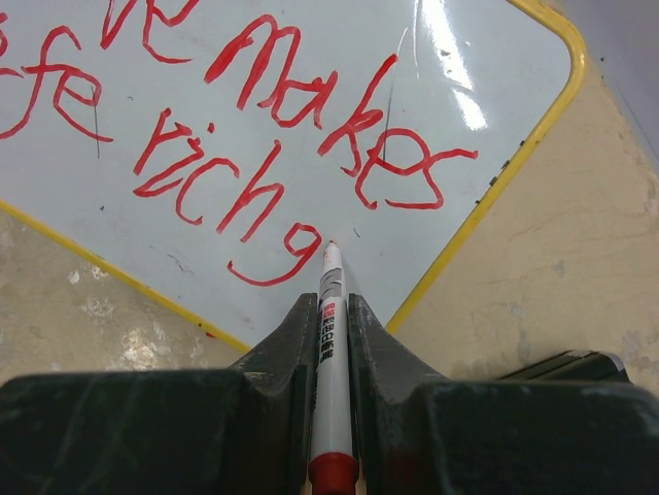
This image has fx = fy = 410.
What's the z-distance of the spot at [295, 172] from the camera?
7.2 inches
distance from camera to the spot at [70, 221]?
8.0 inches
By how much does the camera's distance to the spot at [48, 359] exceed its distance to the spot at [288, 316]?
7.6 inches
The spot at [577, 439]: less than 0.6 inches from camera? Return a boolean.
false
What's the depth of the spot at [635, 221] in this frame?
17.6 inches
How far away does the spot at [545, 291] sit from the point where this was shot?
16.1 inches
